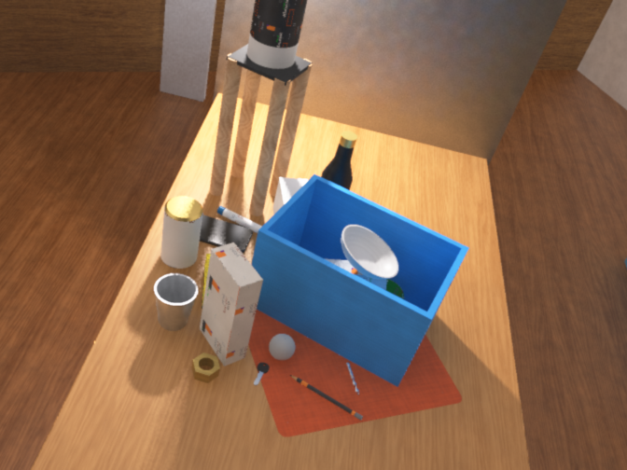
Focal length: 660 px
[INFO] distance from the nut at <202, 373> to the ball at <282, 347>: 13.2 centimetres
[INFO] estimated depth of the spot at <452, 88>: 157.5 centimetres
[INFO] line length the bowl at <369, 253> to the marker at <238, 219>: 29.4 centimetres
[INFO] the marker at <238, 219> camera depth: 129.1 centimetres
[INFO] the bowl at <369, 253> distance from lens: 113.9 centimetres
